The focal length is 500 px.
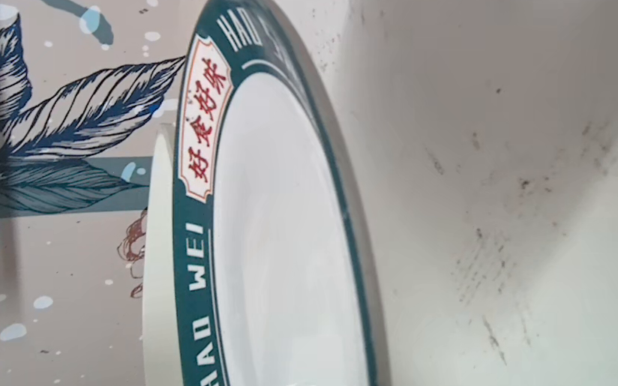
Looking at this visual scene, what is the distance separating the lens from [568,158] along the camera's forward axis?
0.586 feet

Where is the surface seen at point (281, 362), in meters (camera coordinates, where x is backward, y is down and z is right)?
(-0.173, 0.050, -0.007)

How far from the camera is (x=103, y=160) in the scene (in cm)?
66.5

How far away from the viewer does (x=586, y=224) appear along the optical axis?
0.174m

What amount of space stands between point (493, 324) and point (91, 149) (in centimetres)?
55.5

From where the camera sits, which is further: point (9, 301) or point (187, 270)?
point (9, 301)

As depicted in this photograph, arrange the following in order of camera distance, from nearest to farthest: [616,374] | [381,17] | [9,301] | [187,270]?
[616,374] → [187,270] → [381,17] → [9,301]

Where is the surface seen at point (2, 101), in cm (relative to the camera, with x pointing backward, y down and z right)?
(-58.2, -9.5, -31.5)

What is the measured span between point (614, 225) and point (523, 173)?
43mm

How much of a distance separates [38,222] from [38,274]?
0.088 m

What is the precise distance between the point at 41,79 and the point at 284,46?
21.34 inches

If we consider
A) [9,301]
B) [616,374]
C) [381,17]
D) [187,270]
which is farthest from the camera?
[9,301]

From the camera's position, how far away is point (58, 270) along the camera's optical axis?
75.7cm

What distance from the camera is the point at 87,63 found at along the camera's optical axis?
0.580 m

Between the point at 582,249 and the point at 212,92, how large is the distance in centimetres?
14.7

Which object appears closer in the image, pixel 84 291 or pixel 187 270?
pixel 187 270

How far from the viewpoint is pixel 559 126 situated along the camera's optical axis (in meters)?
0.182

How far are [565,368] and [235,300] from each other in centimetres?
12.7

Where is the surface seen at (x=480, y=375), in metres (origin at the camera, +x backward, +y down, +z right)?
(-0.230, 0.077, 0.079)

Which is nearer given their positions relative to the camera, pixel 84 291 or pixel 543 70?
pixel 543 70

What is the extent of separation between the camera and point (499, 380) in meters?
0.219

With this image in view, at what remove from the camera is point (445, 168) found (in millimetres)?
245

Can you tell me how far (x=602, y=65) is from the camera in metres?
0.161
